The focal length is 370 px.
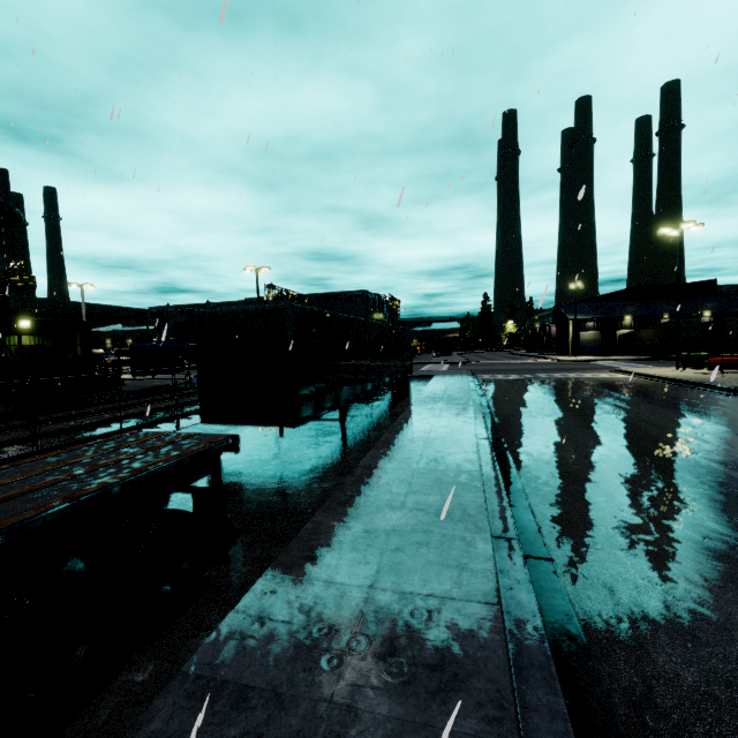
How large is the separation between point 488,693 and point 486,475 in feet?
14.6

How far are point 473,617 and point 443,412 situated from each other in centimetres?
1026

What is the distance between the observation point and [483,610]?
11.3ft

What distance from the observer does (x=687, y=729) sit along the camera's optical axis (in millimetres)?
2596

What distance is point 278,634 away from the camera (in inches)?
127

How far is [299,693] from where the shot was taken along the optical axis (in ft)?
8.77

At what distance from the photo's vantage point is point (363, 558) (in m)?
4.34

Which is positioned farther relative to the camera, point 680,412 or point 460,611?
point 680,412

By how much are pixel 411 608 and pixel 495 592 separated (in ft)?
2.90

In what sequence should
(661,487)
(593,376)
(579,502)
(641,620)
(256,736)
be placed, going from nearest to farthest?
(256,736) < (641,620) < (579,502) < (661,487) < (593,376)

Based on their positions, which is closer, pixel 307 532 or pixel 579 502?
pixel 307 532

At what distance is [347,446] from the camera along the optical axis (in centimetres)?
1094

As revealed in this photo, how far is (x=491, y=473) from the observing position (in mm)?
6961

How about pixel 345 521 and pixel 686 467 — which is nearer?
pixel 345 521

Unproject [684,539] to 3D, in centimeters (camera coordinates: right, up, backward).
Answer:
(430, -232, -503)

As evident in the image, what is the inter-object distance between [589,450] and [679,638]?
637cm

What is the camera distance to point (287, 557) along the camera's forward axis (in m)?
4.42

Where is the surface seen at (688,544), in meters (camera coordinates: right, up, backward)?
(4.23, -2.33, -4.88)

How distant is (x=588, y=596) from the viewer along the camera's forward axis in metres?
3.96

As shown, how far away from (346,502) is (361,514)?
0.53 meters

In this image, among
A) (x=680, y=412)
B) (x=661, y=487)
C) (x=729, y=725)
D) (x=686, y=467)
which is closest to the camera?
(x=729, y=725)

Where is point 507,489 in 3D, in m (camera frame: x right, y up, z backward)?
(2.53, -2.20, -6.73)

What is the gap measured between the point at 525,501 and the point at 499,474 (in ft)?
2.44
